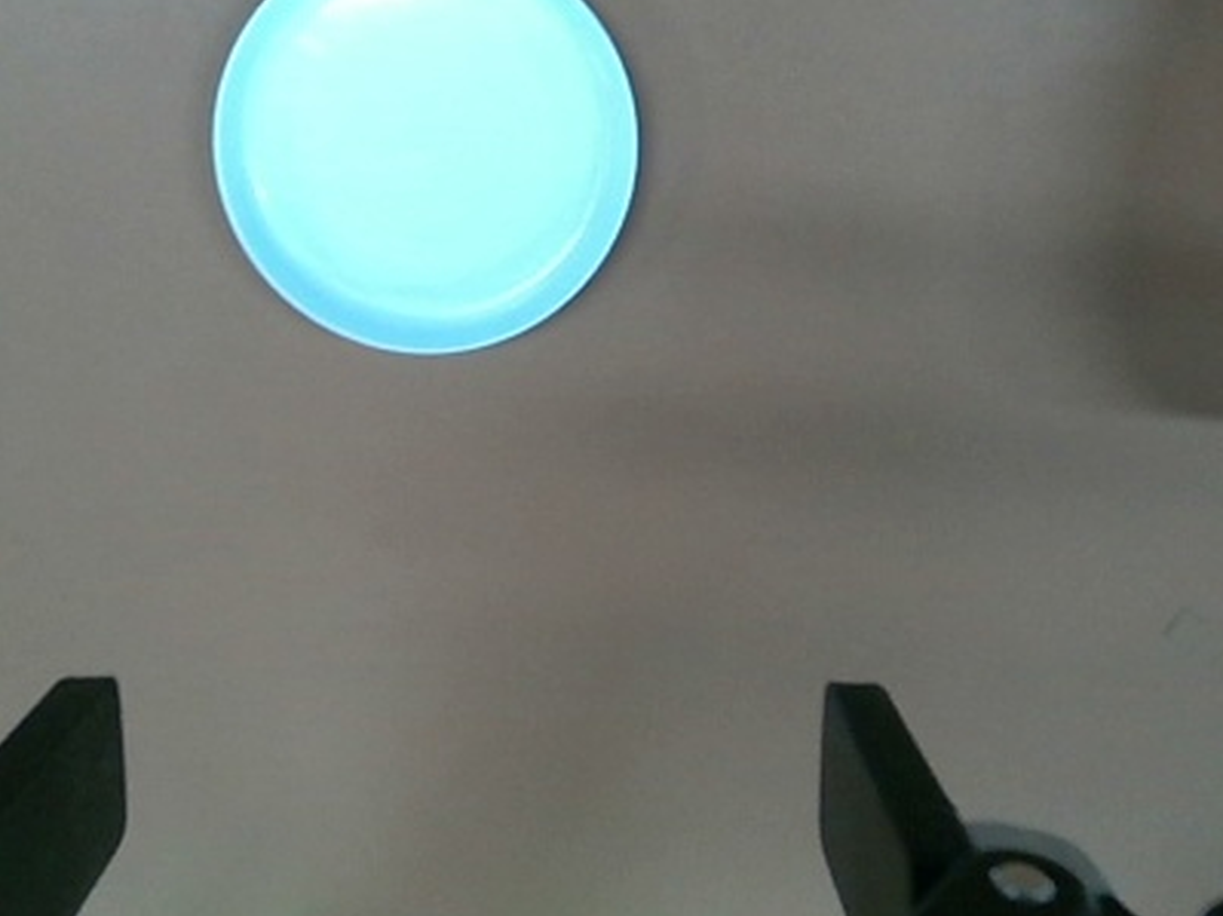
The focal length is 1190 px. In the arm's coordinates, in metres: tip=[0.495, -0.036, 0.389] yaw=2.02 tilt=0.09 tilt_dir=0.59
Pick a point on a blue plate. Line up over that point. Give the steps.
Blue plate: at (424, 136)
Going straight down, the gripper lands at: (512, 285)
Error right in the image ≈ -0.038 m
Error up in the image ≈ 0.068 m
Image right, in the arm's axes = (cos(yaw), sin(yaw)) = (cos(2.02), sin(2.02)) = (-0.434, 0.901)
Image up, in the arm's axes = (-sin(yaw), cos(yaw)) = (-0.901, -0.434)
Move = error right × image right + error up × image up = -0.038 × (-0.434, 0.901) + 0.068 × (-0.901, -0.434) = (-0.045, -0.064) m
Target = tip + move = (0.495, -0.036) + (-0.045, -0.064) = (0.450, -0.100) m
Length of the move = √((-0.045)² + (-0.064)²) = 0.078 m
Lined up already (within 0.02 m)? 0.078 ≥ 0.02, so no
